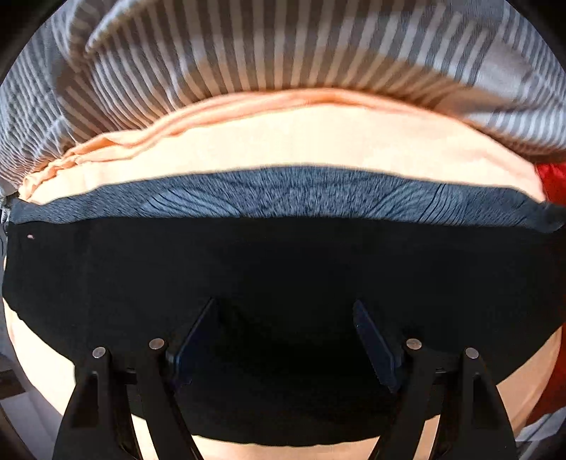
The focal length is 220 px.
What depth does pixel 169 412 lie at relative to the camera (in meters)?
0.04

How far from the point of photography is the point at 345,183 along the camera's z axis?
0.497 feet

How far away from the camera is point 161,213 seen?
0.17m
